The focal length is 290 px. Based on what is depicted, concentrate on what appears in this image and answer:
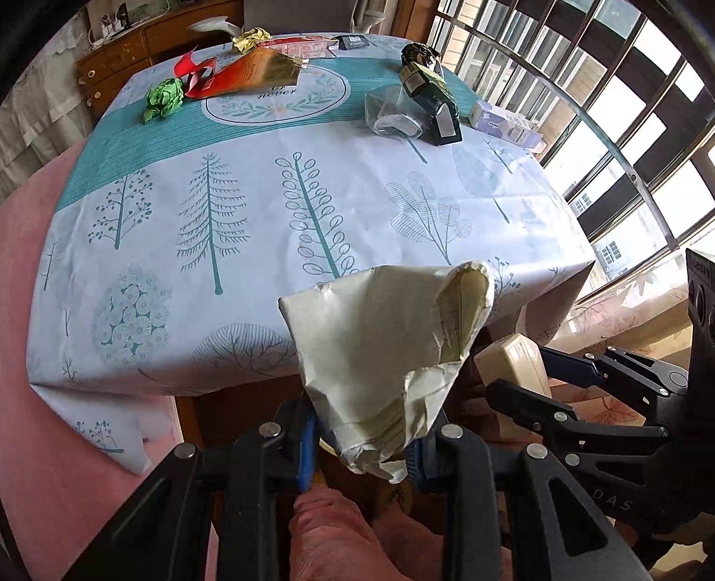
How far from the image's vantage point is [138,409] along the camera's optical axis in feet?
0.919

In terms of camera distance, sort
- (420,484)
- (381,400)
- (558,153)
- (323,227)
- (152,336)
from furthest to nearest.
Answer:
(558,153) → (323,227) → (152,336) → (381,400) → (420,484)

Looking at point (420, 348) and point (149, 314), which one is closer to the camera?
point (420, 348)

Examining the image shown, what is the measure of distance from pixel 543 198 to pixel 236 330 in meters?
0.355

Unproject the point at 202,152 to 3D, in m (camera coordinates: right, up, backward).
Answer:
(-0.163, 0.148, -0.246)

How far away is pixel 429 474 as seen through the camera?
0.063 m

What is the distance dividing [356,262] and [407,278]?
11.8 centimetres

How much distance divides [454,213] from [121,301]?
0.295 meters

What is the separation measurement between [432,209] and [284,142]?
0.164 m

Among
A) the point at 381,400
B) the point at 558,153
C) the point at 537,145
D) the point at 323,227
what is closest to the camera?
the point at 381,400

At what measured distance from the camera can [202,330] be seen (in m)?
0.177

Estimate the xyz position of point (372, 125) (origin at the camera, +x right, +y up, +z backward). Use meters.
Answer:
(0.016, 0.180, -0.274)

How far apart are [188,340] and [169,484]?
0.142 m

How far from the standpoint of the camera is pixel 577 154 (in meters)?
0.494

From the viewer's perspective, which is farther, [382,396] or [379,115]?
[379,115]

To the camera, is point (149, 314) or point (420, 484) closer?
point (420, 484)

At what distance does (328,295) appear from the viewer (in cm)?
9.5

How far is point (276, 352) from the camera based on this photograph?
0.630 ft

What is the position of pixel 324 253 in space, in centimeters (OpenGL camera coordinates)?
(-2.4, 2.8, -21.1)

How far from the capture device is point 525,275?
0.233 m

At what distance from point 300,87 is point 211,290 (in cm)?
31.0

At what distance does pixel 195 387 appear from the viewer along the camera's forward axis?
0.662 ft

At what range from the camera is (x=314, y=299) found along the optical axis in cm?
9.5
